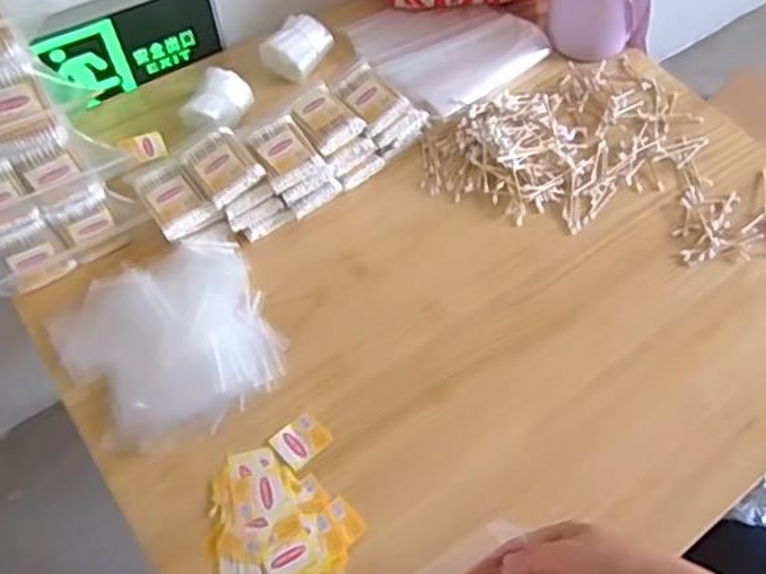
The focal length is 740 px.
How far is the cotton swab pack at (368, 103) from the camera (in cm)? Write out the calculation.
Edge pixels: (348, 68), (394, 125)
Actual size ≈ 7.9 cm
Size in the image = √((394 − 348)² + (125 − 68)²) = 73 px
Distance = focal length × actual size ÷ size in the image = 740 × 7.9 ÷ 73 = 80.1 cm
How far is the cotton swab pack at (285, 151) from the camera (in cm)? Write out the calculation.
Edge pixels: (267, 121), (308, 191)
Actual size ≈ 8.3 cm
Size in the image = √((308 − 267)² + (191 − 121)²) = 81 px
Distance = focal length × actual size ÷ size in the image = 740 × 8.3 ÷ 81 = 75.8 cm
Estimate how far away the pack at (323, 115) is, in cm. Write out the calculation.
Edge pixels: (307, 88), (347, 145)
Actual size ≈ 7.3 cm
Size in the image = √((347 − 307)² + (145 − 88)²) = 70 px
Distance = focal length × actual size ÷ size in the image = 740 × 7.3 ÷ 70 = 77.2 cm
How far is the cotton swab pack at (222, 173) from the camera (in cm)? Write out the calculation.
Edge pixels: (197, 138), (242, 195)
Actual size ≈ 7.1 cm
Size in the image = √((242 − 197)² + (195 − 138)²) = 73 px
Distance = focal length × actual size ÷ size in the image = 740 × 7.1 ÷ 73 = 72.0 cm
